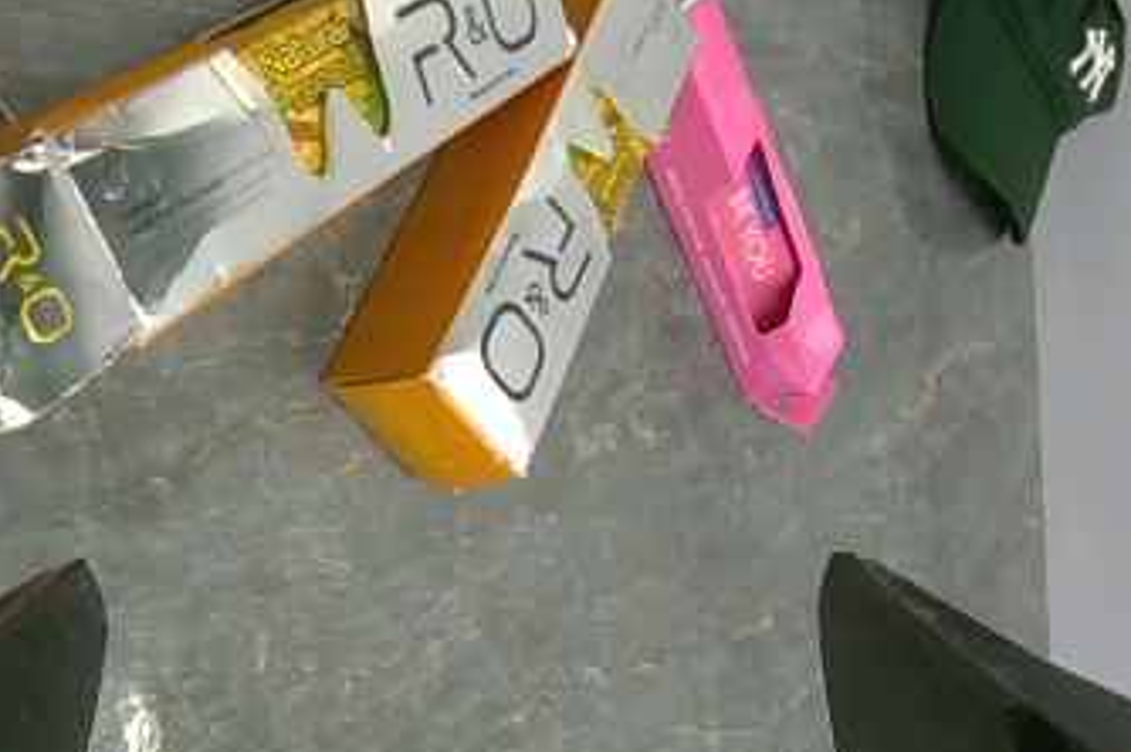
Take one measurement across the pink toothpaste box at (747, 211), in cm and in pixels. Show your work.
Actual span ~ 4.9 cm
Edges: (679, 238), (792, 194)
Apparent span = sqrt((792 - 679)**2 + (238 - 194)**2) = 121 px
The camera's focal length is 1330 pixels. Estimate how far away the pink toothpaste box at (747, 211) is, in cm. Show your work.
Distance from the camera = focal length * actual span / apparent span = 1330 * 4.9 / 121 = 53.9 cm
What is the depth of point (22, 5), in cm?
30.7
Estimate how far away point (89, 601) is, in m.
0.15
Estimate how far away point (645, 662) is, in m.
0.48
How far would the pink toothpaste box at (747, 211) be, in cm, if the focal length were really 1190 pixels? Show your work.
Distance from the camera = focal length * actual span / apparent span = 1190 * 4.9 / 121 = 48.2 cm
